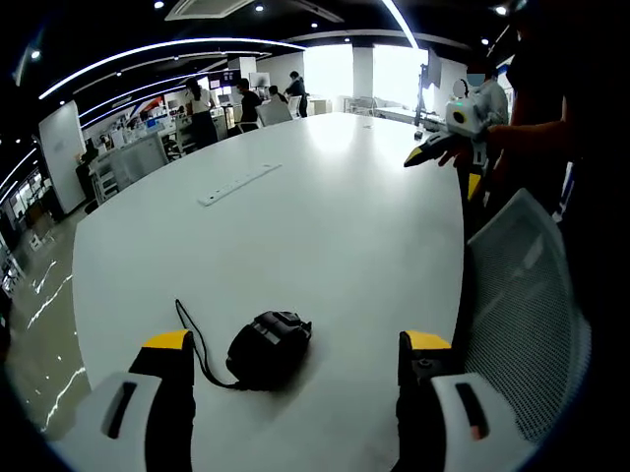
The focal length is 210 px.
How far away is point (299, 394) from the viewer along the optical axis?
18.7 cm

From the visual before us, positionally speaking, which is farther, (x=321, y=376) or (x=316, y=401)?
(x=321, y=376)

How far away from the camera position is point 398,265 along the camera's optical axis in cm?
32.7

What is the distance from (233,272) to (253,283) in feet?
0.145

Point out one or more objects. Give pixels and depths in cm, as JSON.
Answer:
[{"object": "small black tape measure", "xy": [269, 347], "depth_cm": 16.1}, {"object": "white power strip", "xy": [239, 184], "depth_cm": 58.0}]

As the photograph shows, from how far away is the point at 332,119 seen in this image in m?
1.468

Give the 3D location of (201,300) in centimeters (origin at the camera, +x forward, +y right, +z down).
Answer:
(28.6, -16.8, 9.8)

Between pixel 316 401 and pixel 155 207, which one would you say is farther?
pixel 155 207

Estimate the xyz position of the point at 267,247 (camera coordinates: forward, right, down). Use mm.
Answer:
(373, -73, 16)

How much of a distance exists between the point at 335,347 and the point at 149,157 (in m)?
1.924

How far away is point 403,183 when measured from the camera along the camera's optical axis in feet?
1.851

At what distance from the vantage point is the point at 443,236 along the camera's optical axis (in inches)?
14.92

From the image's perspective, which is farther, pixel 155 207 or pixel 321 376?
pixel 155 207

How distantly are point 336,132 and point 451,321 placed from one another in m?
1.119

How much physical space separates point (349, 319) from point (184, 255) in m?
0.330

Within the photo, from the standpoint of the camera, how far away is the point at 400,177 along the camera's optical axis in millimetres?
599

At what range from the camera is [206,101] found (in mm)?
2709

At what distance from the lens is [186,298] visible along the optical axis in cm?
28.7
